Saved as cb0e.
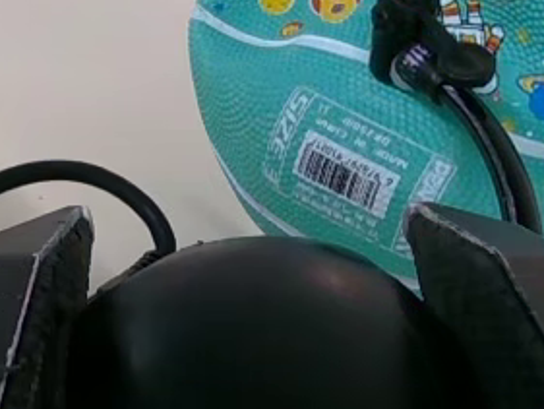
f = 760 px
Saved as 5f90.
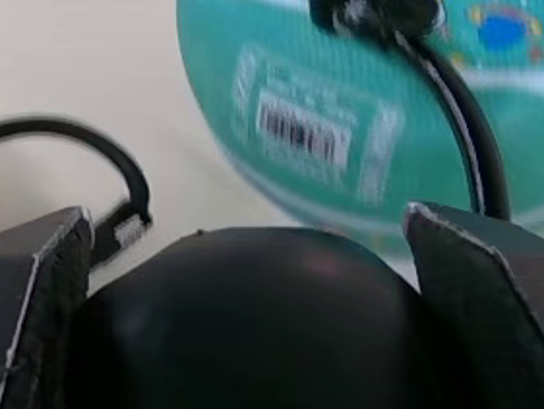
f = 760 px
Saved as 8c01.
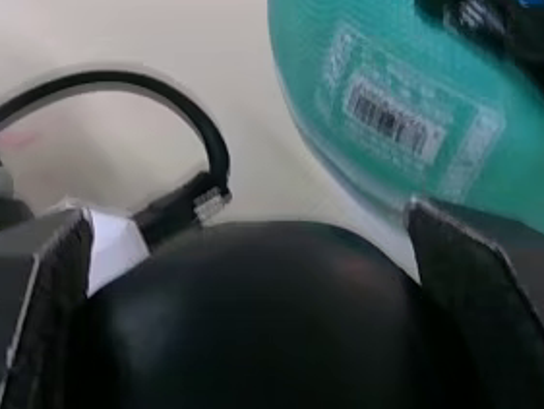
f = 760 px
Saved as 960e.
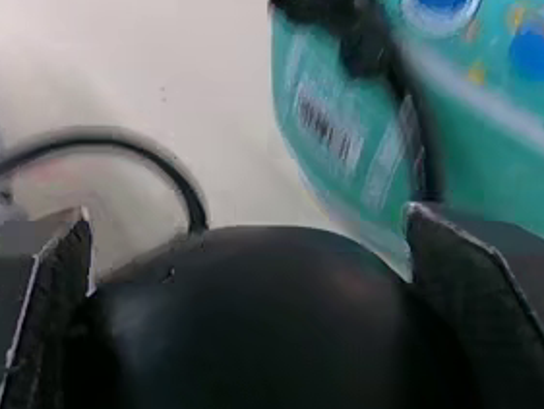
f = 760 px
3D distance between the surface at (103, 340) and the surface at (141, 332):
5mm
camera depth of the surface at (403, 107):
225mm
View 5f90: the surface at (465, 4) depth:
219mm
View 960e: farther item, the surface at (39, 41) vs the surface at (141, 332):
The surface at (39, 41)
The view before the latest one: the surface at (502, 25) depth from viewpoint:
200mm
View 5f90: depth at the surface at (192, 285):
82mm
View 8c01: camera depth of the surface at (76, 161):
309mm
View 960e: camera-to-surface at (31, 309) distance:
69mm
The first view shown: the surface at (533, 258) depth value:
76mm
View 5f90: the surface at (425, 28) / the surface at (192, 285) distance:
143mm
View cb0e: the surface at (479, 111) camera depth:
207mm
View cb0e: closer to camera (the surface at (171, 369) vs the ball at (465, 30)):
The surface at (171, 369)
